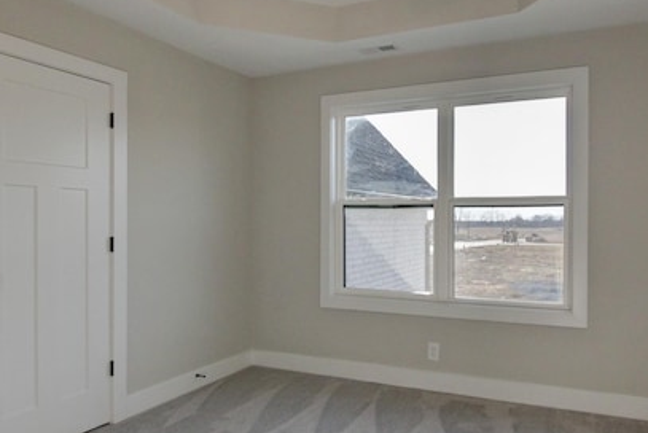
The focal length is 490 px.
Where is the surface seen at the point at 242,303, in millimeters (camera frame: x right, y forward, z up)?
(-676, 4328, -741)

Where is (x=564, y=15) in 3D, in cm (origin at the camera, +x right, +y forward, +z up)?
(146, 276, 122)

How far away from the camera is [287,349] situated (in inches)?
166

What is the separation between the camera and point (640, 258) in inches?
112

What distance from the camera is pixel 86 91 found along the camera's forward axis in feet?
10.1

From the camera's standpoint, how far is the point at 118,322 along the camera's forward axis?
3.30 m

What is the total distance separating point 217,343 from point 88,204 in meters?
1.55

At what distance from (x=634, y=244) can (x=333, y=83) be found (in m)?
2.52

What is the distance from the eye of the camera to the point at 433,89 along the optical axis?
3.52 meters

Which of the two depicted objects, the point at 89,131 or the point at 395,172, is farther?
the point at 395,172

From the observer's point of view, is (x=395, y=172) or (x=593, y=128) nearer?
(x=593, y=128)

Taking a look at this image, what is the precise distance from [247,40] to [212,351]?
7.81 feet

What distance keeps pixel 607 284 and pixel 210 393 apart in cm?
284

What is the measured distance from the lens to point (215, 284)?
4.05 meters

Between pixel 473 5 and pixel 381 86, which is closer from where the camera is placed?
pixel 473 5

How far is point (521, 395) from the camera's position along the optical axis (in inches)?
127

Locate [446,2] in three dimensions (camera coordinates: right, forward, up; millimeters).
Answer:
(782, 2977, 1361)

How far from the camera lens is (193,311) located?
3855 millimetres

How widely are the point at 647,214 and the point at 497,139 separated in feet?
3.55

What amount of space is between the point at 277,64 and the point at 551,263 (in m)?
2.58

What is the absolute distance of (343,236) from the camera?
4020 millimetres
